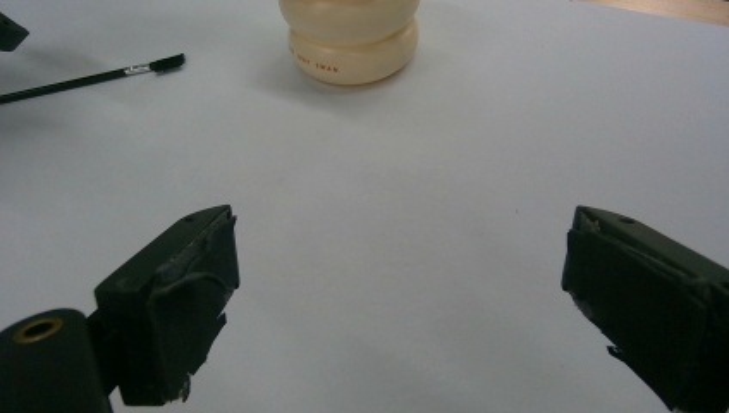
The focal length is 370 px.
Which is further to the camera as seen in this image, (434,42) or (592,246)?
(434,42)

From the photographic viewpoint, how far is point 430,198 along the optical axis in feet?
0.714

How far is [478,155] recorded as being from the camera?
23.4 centimetres

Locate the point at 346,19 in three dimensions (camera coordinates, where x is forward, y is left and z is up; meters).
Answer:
(0.237, 0.010, 0.120)

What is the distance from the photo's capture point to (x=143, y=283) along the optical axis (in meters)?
0.062

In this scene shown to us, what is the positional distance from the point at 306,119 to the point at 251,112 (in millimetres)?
44

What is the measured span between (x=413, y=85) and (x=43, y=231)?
261 millimetres

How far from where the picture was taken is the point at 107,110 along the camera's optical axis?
0.951 ft

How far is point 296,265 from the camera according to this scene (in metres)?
0.199

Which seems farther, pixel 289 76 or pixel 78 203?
pixel 289 76

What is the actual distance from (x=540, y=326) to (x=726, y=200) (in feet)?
0.442

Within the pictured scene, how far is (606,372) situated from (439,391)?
7.2 cm

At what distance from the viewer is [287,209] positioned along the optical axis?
221 mm

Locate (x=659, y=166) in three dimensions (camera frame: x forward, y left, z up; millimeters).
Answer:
(220, -176, 25)

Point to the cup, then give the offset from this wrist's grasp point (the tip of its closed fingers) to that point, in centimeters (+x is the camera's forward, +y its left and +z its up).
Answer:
[351, 38], offset (13.4, 1.6, 12.0)

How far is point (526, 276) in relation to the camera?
186 millimetres

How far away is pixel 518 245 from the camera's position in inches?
7.73

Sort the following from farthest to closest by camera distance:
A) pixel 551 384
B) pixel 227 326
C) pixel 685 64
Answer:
pixel 685 64 → pixel 227 326 → pixel 551 384
